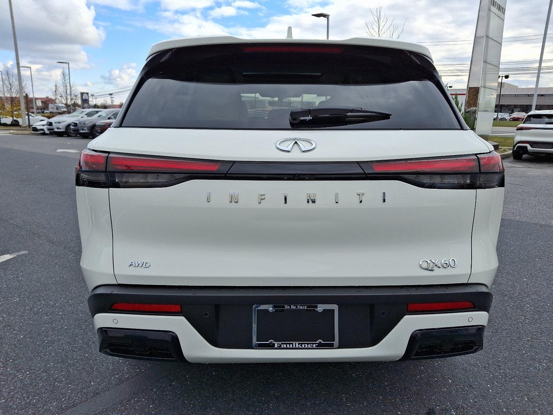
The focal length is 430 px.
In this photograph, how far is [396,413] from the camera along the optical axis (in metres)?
2.14

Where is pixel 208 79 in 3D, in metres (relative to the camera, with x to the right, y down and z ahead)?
(-0.33, -0.63, 2.14)

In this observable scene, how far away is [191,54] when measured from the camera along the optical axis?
2.16m

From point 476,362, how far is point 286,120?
1.89 meters

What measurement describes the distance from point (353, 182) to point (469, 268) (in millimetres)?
648

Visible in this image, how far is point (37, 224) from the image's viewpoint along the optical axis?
5.67 m

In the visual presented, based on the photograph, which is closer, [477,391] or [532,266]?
[477,391]

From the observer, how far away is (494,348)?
279 centimetres

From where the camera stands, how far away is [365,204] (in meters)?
1.80

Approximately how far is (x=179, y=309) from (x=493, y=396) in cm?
171

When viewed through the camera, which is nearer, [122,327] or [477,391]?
[122,327]

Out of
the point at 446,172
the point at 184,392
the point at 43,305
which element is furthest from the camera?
the point at 43,305

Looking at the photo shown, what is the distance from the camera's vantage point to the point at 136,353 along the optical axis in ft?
6.30

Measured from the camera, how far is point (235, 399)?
2252mm

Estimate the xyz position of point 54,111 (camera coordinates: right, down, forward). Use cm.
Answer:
(-3866, -1666, 7581)

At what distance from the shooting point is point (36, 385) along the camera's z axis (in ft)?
7.76

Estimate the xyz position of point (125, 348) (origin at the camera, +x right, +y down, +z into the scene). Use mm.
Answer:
(-661, 617, 1909)

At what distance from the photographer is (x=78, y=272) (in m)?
4.04

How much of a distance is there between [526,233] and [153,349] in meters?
5.26

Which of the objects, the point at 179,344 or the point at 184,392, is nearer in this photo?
the point at 179,344

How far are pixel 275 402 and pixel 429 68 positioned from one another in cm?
188

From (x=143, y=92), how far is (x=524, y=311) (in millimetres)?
3152

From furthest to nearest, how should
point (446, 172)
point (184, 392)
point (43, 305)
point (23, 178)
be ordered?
point (23, 178), point (43, 305), point (184, 392), point (446, 172)
